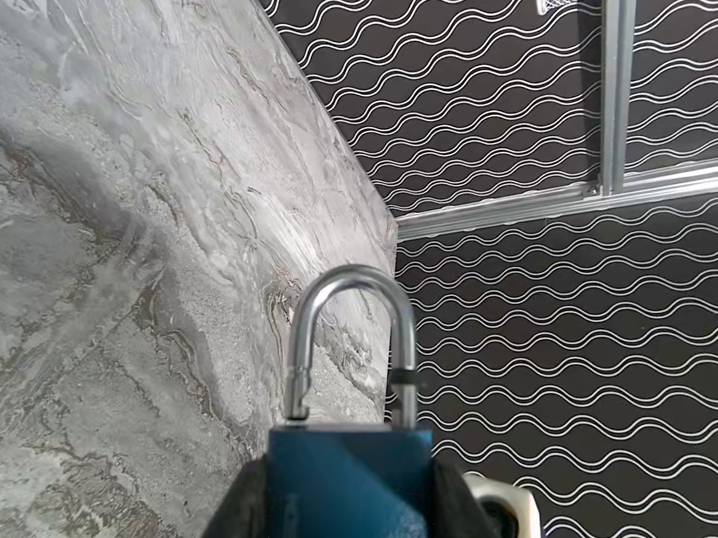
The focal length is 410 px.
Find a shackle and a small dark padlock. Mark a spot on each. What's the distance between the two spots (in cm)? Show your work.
Shackle: at (348, 276), depth ≈ 10.3 cm
Small dark padlock: at (348, 476), depth ≈ 8.5 cm
Offset across the image ≈ 3.8 cm
Depth offset = 10.3 − 8.5 = 1.8 cm
Distance = √(offset across the image² + depth offset²) = √(3.8² + 1.8²) = 4.2 cm
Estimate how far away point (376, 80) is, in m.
0.626
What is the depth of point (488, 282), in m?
0.772
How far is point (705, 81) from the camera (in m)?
0.561
